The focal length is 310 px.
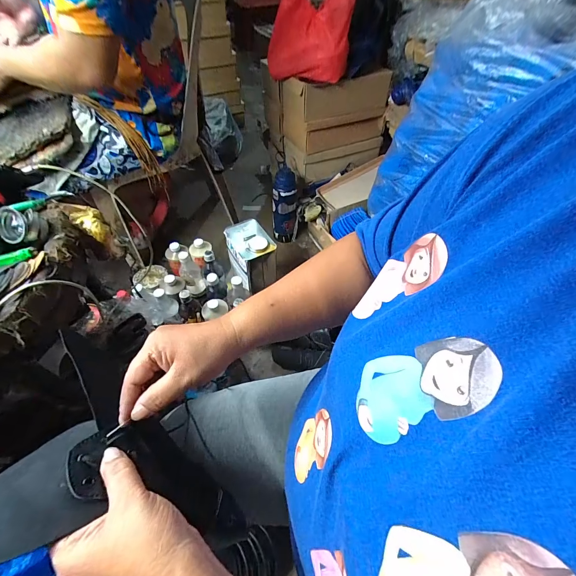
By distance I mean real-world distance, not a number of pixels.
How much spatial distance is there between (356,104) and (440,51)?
0.38 metres

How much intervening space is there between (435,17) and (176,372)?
101.3 cm

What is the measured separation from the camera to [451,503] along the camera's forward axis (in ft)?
0.49

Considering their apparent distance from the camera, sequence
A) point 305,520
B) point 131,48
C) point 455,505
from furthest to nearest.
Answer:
point 131,48, point 305,520, point 455,505

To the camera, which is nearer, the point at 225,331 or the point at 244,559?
the point at 225,331

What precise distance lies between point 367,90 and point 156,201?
0.79 m

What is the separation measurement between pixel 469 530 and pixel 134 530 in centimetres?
20.8

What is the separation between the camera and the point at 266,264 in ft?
3.78

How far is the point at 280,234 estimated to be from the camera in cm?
118.0

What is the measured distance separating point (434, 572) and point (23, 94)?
1.16 meters

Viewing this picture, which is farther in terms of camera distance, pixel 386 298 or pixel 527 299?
pixel 386 298

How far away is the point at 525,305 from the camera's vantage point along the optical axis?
0.15 metres

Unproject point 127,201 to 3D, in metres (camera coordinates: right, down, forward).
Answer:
(-0.504, -0.273, 0.959)

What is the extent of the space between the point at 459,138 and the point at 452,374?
64.4 centimetres

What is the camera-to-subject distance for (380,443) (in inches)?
7.63

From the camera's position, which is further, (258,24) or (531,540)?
(258,24)

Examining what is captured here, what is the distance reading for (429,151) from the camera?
0.70 metres

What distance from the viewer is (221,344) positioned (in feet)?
0.97

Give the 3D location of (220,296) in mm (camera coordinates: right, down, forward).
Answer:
(-203, 24, 913)

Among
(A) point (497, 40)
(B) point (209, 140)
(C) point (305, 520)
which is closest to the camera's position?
(C) point (305, 520)

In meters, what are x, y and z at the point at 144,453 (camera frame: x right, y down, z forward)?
(-0.180, 0.207, 0.383)

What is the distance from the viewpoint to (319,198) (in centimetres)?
110.6

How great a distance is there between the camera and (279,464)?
0.39 meters
